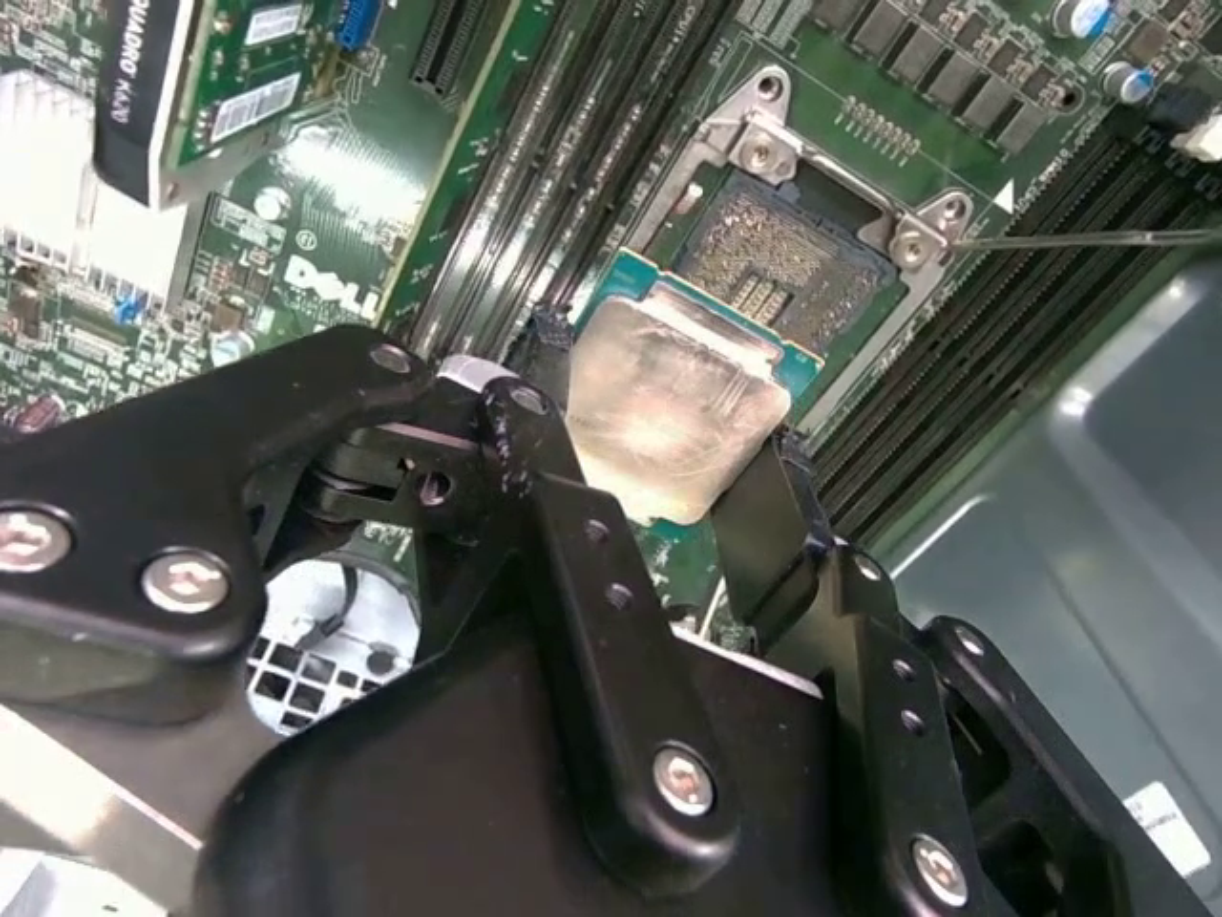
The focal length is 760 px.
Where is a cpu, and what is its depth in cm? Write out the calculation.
Location: (678, 405)
Endpoints: (572, 350), (755, 454)
Size in the image = √((755 - 572)² + (454 - 350)²) = 210 px
Actual size ≈ 4.1 cm
Distance = focal length × actual size / size in the image = 760 × 4.1 / 210 = 14.8 cm
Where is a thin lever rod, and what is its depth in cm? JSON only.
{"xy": [1089, 237], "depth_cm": 18.5}
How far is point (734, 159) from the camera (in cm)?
17.5
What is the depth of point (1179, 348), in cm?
19.2
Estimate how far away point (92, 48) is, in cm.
16.9
